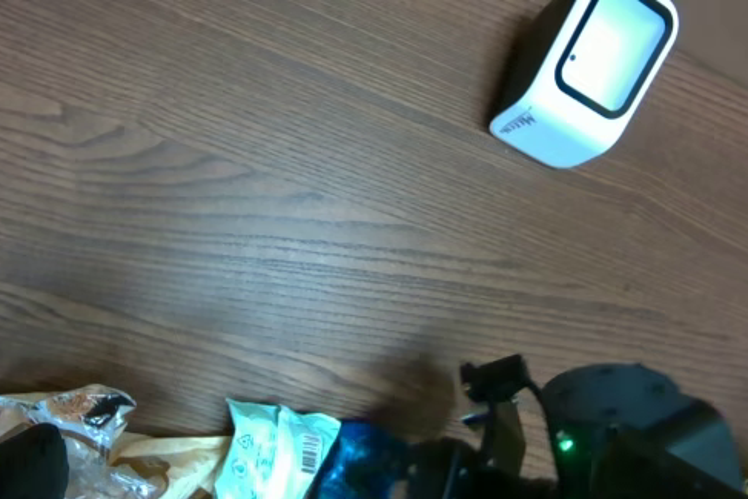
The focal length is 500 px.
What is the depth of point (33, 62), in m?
0.324
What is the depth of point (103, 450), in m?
0.269
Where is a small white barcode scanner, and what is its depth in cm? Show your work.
Location: (595, 45)
Edges: (525, 35), (640, 101)
Apparent size = sqrt((640 - 525)^2 + (101 - 35)^2) = 133 px
True size: about 10.5 cm
Depth = focal length * true size / apparent size = 500 * 10.5 / 133 = 39.5 cm
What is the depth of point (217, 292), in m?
0.356
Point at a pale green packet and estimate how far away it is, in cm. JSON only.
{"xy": [281, 439], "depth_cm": 32.2}
